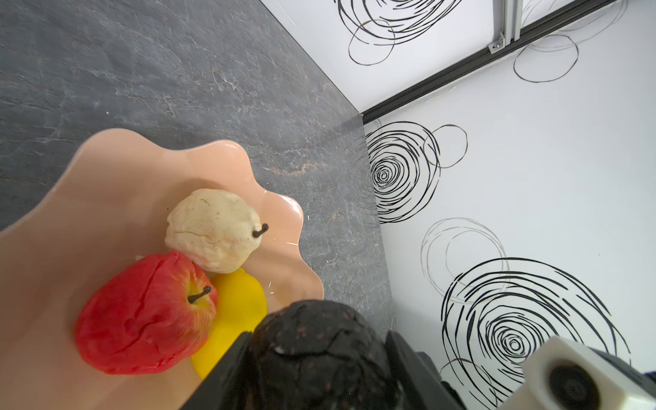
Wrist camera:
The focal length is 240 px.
Operator: Camera distance of the spot at (495,46)? (in cm)
Robot: 65 cm
Operator: In three-dimensional space, how far apart are the spot at (81,177) and the spot at (495,46)? (in cm)
Robot: 87 cm
Operator: Please report the distance between the lens and the spot at (584,103). (in cm)
Robot: 56 cm
Operator: Give me the depth of the spot at (411,104). (in cm)
Robot: 79 cm
